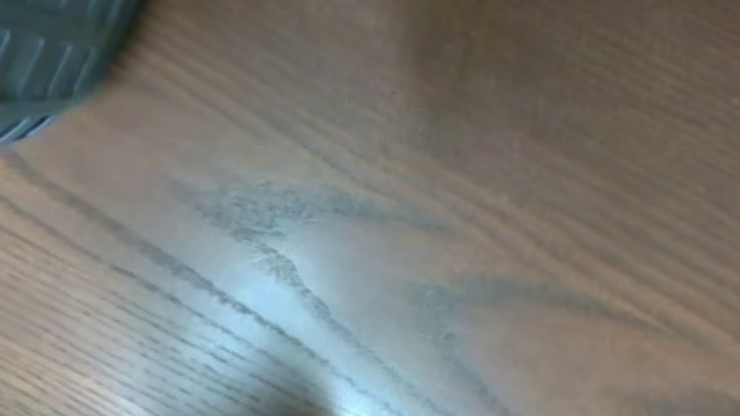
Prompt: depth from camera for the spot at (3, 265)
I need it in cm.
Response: 31.1

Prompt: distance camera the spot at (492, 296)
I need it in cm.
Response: 30.7

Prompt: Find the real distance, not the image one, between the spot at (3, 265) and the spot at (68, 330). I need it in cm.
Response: 4.6

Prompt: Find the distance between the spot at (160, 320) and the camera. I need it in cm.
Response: 31.2

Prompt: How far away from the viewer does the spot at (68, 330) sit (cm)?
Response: 31.4

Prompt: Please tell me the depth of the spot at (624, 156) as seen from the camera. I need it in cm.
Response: 29.9

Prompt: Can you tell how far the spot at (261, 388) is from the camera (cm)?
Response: 31.5

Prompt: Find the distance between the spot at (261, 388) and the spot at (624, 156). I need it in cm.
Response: 19.5

